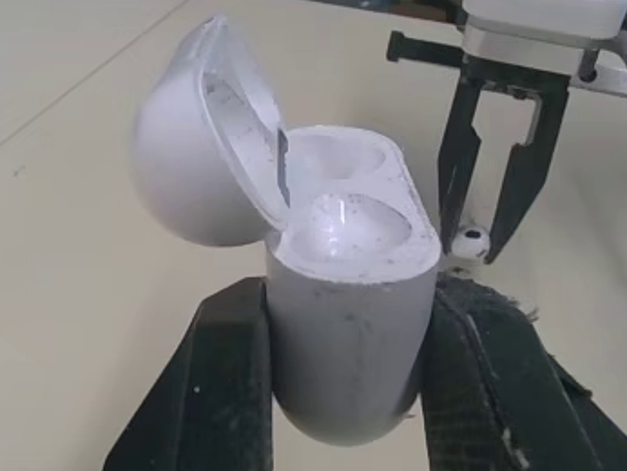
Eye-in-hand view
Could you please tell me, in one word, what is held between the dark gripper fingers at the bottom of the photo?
Case
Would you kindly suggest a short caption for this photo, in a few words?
Robot grippers handling an earbud and case
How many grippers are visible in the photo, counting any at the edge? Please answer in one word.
Two
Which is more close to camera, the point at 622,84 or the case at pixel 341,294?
Closer: the case at pixel 341,294
